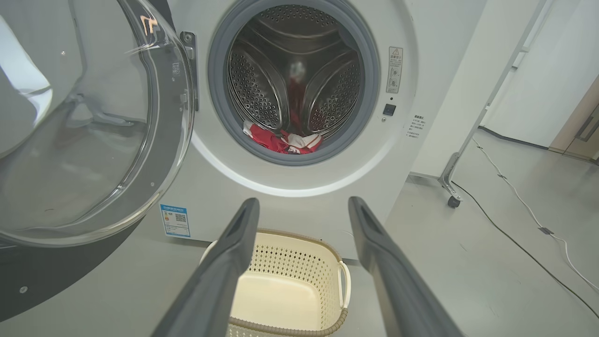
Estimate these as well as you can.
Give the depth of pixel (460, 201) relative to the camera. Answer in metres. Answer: 1.080m
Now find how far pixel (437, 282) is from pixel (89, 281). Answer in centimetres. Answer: 92.5cm
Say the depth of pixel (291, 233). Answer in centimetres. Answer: 54.9cm
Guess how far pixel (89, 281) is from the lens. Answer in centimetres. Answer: 49.1cm
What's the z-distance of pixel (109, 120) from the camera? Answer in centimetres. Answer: 25.3cm
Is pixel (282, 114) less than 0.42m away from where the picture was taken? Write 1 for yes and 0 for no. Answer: 0
